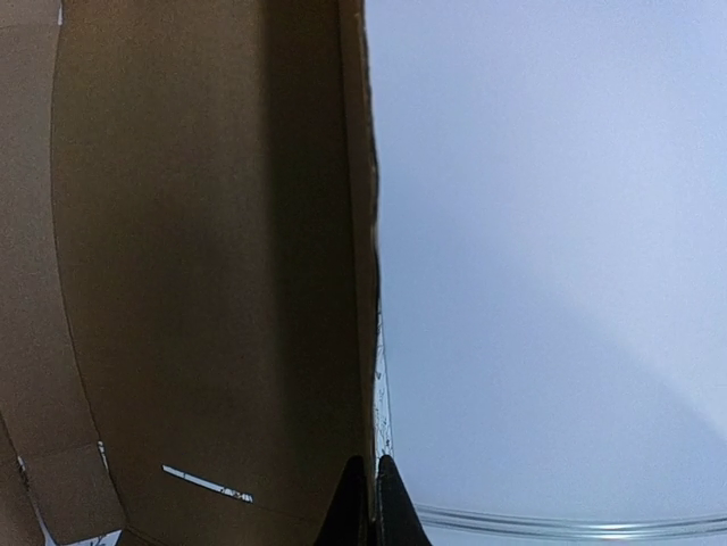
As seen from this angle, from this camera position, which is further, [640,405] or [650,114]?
[640,405]

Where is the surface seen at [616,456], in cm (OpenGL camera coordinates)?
(43.7, -32.3, -52.4)

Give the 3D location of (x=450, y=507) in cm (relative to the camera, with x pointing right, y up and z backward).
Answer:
(17.3, -48.1, -67.7)

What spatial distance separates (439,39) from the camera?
1.714 ft

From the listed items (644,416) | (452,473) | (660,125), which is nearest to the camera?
(660,125)

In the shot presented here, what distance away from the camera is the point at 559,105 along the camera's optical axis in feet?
1.558

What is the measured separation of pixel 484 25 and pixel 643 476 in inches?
31.78

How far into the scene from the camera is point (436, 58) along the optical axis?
531mm

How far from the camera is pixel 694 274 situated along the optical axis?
43.2 centimetres

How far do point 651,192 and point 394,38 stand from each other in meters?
0.460

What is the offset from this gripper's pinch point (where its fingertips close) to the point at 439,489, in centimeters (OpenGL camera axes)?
(14.6, -38.2, -58.7)

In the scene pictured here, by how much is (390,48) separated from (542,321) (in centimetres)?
49.2

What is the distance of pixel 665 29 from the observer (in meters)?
0.374

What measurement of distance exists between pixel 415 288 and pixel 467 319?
0.320ft

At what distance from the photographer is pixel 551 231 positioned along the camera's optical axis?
518 millimetres

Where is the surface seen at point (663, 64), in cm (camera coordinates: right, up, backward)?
(43.5, 30.1, -39.1)

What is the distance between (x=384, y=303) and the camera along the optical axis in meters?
0.649

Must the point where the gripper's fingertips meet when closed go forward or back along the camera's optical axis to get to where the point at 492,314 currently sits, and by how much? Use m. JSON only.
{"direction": "forward", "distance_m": 0.484}

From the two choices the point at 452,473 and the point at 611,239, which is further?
the point at 452,473

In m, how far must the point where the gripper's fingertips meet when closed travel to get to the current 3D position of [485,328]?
0.529

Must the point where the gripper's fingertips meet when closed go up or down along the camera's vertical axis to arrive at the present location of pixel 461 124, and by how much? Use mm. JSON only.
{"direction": "up", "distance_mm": 271}

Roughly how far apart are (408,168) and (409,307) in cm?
22.3

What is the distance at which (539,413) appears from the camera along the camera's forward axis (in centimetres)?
57.2

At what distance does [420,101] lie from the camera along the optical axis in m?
0.556

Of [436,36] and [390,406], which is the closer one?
[436,36]

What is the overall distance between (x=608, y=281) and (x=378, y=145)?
41.3 cm

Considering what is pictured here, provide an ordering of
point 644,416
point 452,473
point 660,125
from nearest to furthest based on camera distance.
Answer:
point 660,125 < point 644,416 < point 452,473
